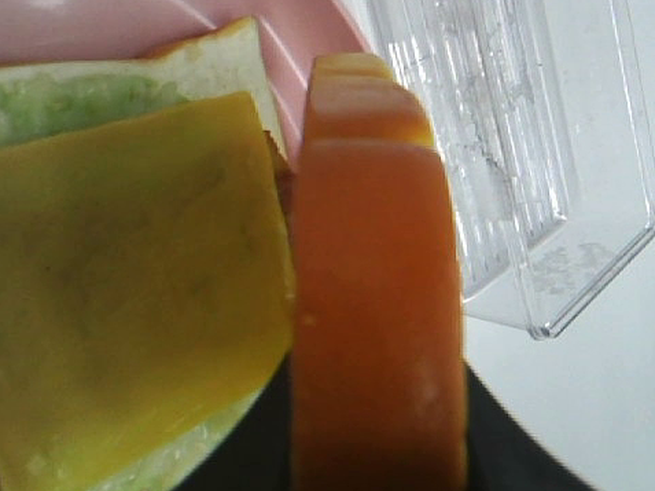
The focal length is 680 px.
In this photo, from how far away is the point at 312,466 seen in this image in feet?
0.238

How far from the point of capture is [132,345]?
16.1 centimetres

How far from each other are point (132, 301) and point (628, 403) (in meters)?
0.394

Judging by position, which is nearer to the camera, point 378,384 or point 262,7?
point 378,384

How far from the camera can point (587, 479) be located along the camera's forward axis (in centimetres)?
41.2

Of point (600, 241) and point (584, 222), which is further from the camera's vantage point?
point (584, 222)

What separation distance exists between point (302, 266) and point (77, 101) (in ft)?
0.402

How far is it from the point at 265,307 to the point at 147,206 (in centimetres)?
3.9

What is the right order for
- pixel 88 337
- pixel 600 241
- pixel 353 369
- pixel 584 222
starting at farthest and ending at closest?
1. pixel 584 222
2. pixel 600 241
3. pixel 88 337
4. pixel 353 369

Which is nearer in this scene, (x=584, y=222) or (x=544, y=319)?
(x=544, y=319)

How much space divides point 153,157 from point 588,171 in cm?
28.5

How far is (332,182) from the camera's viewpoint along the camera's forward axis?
7.4 centimetres

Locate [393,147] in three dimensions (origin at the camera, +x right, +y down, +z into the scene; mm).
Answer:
(8, -11, 76)

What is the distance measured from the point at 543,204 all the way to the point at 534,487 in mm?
315

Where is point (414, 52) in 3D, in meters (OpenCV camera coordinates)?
(0.036, -0.080, 0.277)

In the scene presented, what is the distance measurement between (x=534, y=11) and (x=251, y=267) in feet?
0.855

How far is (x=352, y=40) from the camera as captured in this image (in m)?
0.231

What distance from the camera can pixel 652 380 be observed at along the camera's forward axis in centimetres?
48.3

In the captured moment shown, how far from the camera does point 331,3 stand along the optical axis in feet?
0.739

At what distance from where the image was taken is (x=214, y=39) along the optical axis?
20.8 cm

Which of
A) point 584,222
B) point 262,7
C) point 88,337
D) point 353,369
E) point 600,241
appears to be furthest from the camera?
point 584,222

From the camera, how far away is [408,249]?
7.2 cm

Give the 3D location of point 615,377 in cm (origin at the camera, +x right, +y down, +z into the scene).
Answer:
(19.0, 8.7, 44.2)
